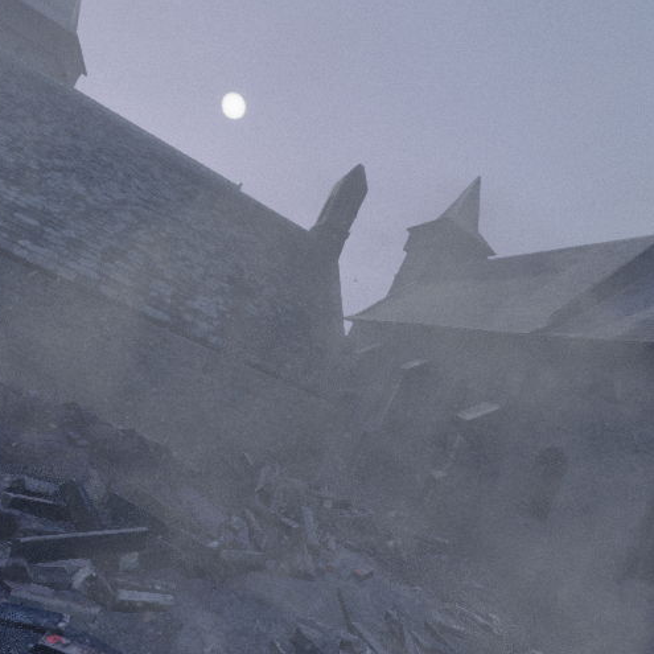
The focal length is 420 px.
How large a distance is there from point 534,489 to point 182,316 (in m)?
10.9

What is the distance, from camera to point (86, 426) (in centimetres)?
754

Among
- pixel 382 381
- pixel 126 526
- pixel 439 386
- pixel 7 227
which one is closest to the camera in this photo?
pixel 126 526

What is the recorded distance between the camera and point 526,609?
10.0 m

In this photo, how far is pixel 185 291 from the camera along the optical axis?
1248 cm

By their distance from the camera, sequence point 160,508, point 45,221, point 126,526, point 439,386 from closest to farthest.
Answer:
point 126,526 < point 160,508 < point 45,221 < point 439,386

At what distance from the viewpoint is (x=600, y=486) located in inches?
398

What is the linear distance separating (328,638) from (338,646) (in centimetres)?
17

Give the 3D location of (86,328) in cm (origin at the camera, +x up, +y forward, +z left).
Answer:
(-5, 1074, 619)

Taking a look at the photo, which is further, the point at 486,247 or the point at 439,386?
the point at 486,247

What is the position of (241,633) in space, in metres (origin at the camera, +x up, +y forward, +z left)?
(-3.71, 5.00, 1.04)

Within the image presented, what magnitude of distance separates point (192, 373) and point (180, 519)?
19.5ft

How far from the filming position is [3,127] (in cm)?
1252

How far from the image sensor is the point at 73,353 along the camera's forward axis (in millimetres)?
10657

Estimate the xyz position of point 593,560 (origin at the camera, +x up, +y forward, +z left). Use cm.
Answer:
(-529, 952, -601)

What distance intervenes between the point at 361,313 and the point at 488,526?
1494 centimetres

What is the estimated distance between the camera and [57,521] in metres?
4.96

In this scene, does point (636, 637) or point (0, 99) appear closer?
point (636, 637)

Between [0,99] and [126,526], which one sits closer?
[126,526]

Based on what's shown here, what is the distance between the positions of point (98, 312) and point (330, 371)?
703cm

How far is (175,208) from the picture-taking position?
1481cm

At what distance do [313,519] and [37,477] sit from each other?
548cm

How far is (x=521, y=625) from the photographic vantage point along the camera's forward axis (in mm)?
8550
